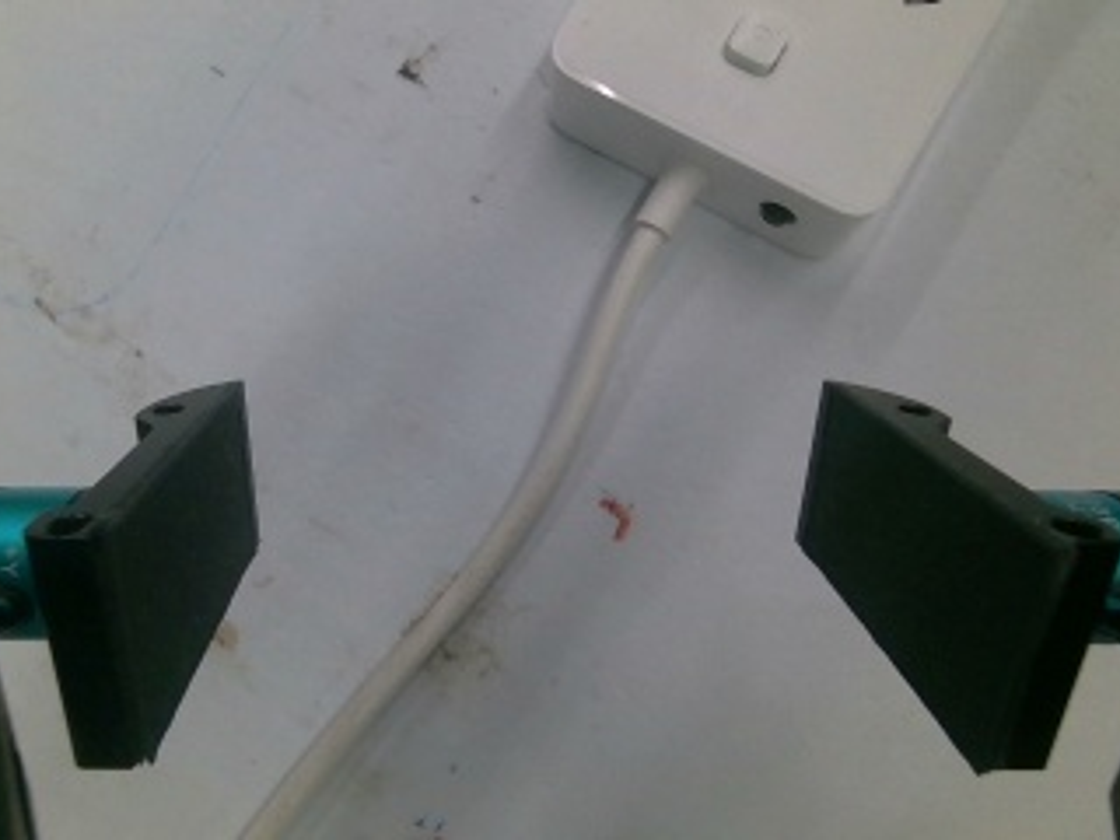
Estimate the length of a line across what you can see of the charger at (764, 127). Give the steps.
Real size ≈ 8.7 cm
Edges: (558, 127), (932, 127)
Size in the image = 932 - 558 = 374 px
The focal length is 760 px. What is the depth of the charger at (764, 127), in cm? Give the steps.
Depth = focal length × real size / size in the image = 760 × 8.7 / 374 = 17.7 cm
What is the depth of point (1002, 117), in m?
0.19
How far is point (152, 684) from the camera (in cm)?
7.9
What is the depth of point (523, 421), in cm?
20.0
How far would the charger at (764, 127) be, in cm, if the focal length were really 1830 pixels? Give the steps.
Depth = focal length × real size / size in the image = 1830 × 8.7 / 374 = 42.6 cm
